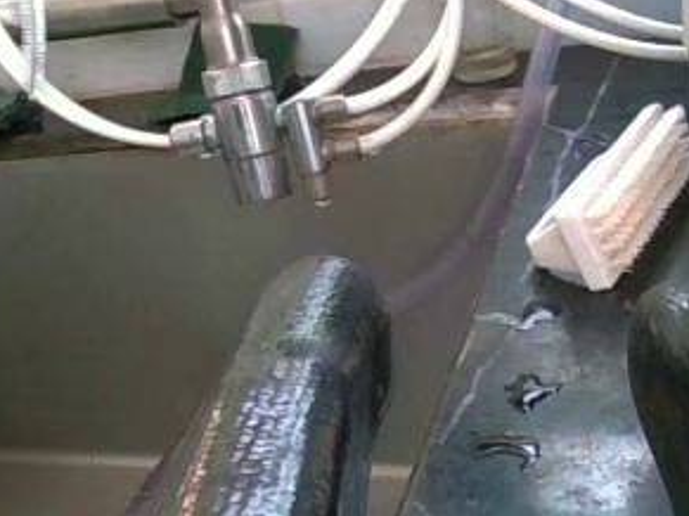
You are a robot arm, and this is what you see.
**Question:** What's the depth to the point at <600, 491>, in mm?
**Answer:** Around 192 millimetres

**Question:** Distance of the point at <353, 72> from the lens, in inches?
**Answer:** Around 18.4 inches

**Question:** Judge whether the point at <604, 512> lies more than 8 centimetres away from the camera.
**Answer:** Yes

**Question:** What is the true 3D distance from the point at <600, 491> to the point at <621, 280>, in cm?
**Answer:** Around 8.9 centimetres

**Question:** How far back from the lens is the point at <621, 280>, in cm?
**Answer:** Around 26.7 centimetres

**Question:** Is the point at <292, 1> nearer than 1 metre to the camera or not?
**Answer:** Yes

